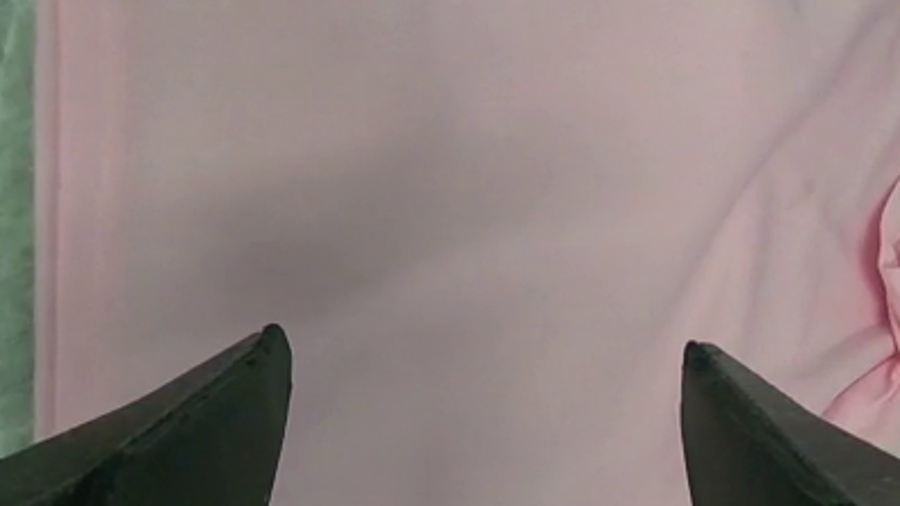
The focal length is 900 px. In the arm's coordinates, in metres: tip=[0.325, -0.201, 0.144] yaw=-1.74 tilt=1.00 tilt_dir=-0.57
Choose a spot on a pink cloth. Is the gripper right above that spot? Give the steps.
Pink cloth: pixel (509, 51)
Spot straight below the gripper: (272, 311)
Error right in the picture ≈ 0.076 m
Error up in the picture ≈ 0.085 m
Picture right, in the arm's axes = (cos(yaw), sin(yaw)) = (cos(-1.74), sin(-1.74)) = (-0.168, -0.986)
Picture up, in the arm's axes = (-sin(yaw), cos(yaw)) = (0.986, -0.168)
Move = error right * picture right + error up * picture up = 0.076 * (-0.168, -0.986) + 0.085 * (0.986, -0.168) = (0.071, -0.089) m
Goal = tip + move = (0.325, -0.201) + (0.071, -0.089) = (0.396, -0.290) m
Length of the move = sqrt(0.071^2 + (-0.089)^2) = 0.114 m
Lined up (within 0.02 m)? 0.114 >= 0.02, so no
